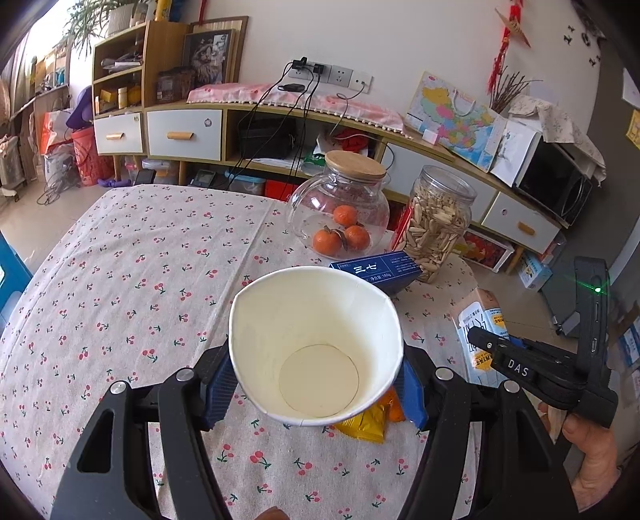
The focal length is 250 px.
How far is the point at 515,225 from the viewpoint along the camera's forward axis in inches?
31.06

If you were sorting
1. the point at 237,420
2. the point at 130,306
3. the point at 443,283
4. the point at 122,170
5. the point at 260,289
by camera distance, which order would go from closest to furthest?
the point at 260,289
the point at 237,420
the point at 130,306
the point at 443,283
the point at 122,170

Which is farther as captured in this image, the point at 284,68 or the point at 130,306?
the point at 284,68

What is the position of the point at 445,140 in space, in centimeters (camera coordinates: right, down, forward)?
(52.7, -50.2, 80.3)

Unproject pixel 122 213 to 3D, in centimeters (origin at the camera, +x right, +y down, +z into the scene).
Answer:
(-34.1, -9.1, 33.1)

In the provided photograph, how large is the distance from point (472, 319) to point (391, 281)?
10.1 centimetres

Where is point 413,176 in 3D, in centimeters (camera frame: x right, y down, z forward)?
(33.8, -30.5, 76.7)

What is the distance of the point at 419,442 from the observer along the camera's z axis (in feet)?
0.591

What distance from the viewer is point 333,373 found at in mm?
113

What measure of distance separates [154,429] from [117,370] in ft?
0.240

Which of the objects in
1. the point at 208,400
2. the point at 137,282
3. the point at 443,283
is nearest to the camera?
the point at 208,400

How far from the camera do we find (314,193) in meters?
0.311

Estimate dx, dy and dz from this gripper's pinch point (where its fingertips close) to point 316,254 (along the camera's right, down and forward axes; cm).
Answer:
(0.2, -4.9, 21.6)

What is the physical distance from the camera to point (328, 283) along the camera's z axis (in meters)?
0.124

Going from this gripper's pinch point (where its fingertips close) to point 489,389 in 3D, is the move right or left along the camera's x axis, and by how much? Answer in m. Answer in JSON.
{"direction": "right", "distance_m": 0.063}

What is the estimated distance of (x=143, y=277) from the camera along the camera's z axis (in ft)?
0.838

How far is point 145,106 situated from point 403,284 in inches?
43.08

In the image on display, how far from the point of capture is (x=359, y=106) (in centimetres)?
70.5

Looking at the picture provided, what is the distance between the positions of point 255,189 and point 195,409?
3.086ft

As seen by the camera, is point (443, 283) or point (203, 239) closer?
point (203, 239)

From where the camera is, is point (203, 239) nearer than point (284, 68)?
Yes

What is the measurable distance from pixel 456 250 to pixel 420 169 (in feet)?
1.118

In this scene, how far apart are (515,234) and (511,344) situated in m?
1.016

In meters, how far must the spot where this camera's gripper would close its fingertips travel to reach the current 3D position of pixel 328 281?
0.028

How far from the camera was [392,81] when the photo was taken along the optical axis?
0.766 metres

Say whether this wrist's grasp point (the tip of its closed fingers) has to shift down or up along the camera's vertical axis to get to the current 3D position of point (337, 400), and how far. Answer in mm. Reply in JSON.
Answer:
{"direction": "down", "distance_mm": 29}

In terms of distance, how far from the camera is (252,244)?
0.330 m
